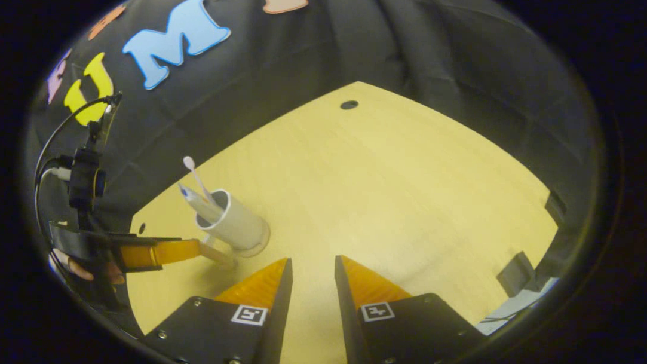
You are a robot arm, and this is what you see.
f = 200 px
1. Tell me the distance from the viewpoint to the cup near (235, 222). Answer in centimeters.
24.3
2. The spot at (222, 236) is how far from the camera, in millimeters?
242
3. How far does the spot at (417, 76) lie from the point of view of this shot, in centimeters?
53.9
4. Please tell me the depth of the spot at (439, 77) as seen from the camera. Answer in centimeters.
48.7
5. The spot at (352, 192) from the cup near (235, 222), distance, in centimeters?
19.4
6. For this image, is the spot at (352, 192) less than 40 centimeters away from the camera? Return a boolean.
true
